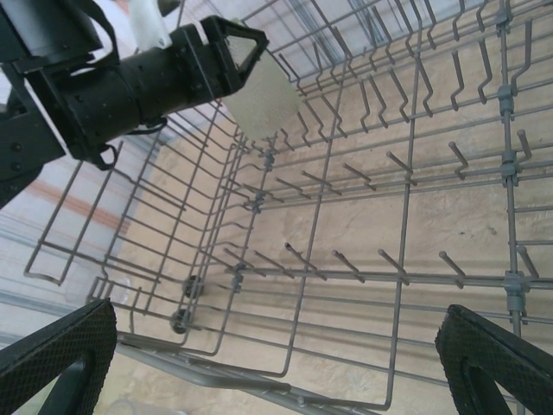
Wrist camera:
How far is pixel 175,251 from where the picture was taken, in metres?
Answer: 0.637 metres
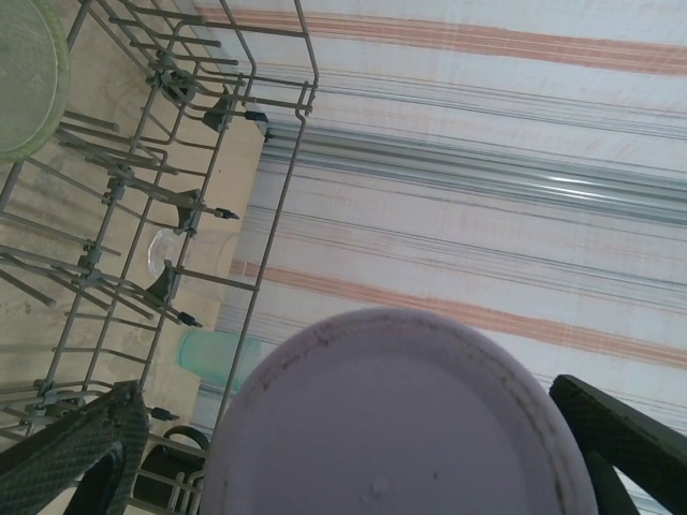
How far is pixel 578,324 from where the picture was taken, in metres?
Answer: 0.690 metres
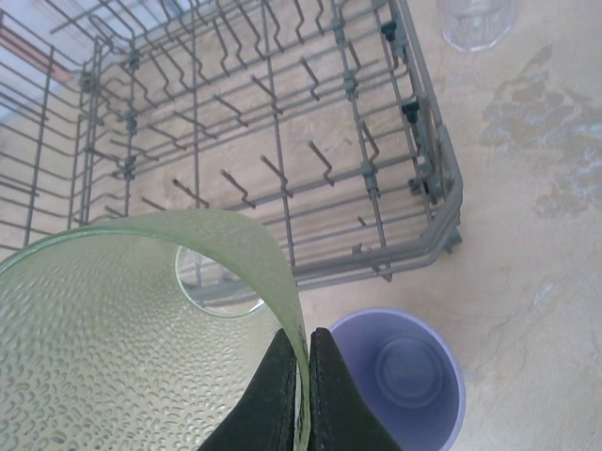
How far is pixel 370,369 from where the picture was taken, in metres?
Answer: 0.327 metres
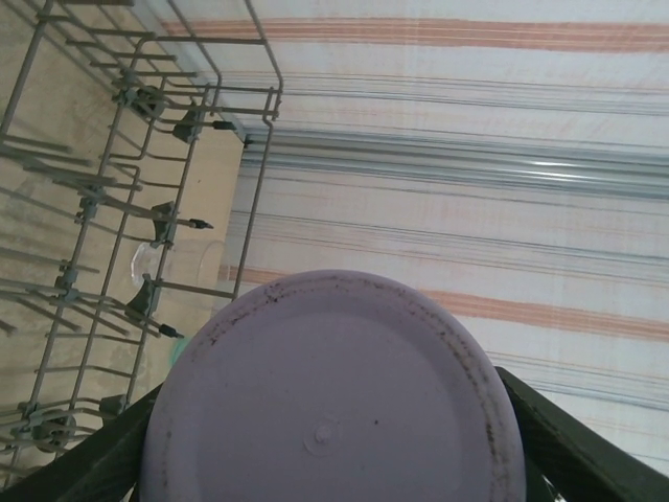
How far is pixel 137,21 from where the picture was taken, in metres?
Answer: 0.437 metres
